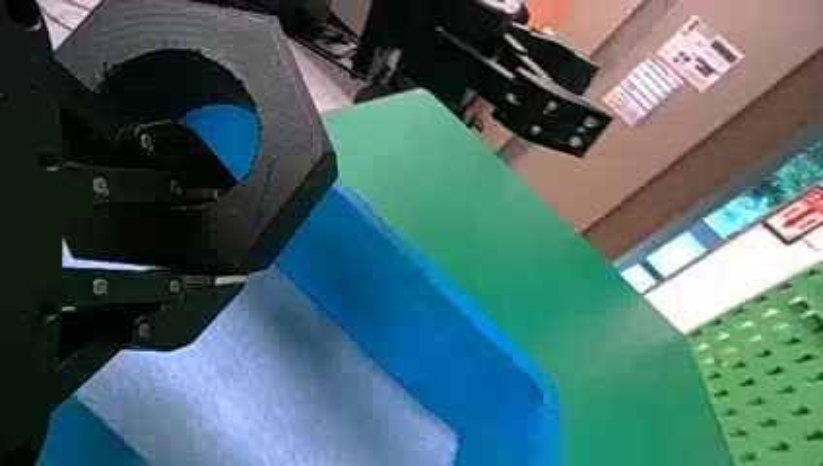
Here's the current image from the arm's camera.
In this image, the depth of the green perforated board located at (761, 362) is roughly 0.796 m.
